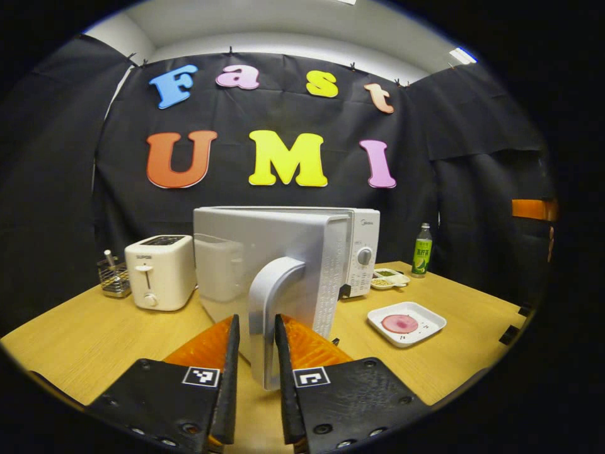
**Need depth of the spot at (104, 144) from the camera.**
About 19.0 inches

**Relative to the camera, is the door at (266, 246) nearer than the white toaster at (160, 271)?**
Yep

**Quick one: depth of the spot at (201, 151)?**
About 27.0 inches

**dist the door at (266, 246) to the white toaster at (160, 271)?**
About 11.1 inches

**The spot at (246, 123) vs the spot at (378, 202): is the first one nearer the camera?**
Yep

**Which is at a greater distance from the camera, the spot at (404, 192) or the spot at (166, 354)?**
The spot at (404, 192)

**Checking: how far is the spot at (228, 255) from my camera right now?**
About 8.4 inches

